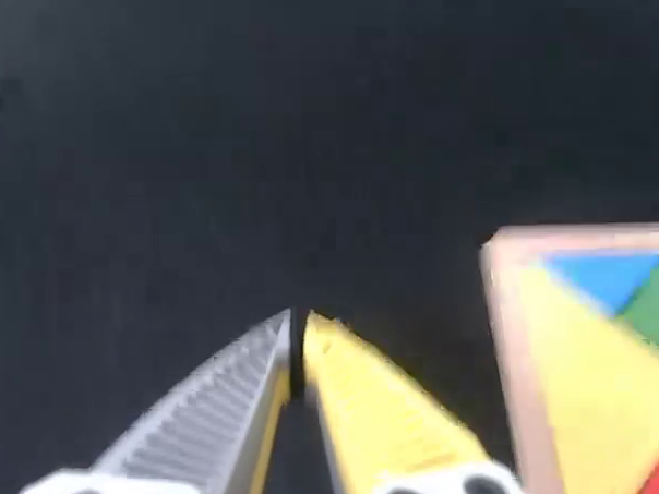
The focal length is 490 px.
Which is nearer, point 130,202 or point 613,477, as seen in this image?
point 613,477

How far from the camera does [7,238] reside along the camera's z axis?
186 millimetres

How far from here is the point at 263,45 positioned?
224mm

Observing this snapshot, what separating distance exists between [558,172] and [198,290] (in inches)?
5.53

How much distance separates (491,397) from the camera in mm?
164

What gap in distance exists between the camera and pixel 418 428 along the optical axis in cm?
8.9

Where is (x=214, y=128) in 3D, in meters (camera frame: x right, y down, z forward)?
(-0.047, -0.049, 0.203)

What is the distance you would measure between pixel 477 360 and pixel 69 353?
0.457ft

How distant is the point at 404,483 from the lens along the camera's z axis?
2.87 inches

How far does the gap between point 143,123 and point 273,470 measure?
145 mm

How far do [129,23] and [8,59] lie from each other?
0.06 meters

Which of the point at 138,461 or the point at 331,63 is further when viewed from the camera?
the point at 331,63

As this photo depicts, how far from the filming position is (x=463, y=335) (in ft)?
0.57

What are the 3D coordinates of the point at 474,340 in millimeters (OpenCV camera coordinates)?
(50, 33, 173)

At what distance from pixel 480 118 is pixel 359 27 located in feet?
0.23

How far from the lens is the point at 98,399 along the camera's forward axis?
0.547 feet

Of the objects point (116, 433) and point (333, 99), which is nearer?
point (116, 433)

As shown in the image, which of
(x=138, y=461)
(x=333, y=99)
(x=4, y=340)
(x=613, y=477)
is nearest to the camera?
(x=138, y=461)

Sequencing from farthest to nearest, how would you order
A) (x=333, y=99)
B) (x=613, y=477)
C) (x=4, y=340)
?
(x=333, y=99), (x=4, y=340), (x=613, y=477)

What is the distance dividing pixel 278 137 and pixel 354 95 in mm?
36

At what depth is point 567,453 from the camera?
150 millimetres

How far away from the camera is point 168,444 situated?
83mm

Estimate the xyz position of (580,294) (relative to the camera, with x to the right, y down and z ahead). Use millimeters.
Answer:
(87, 17, 174)
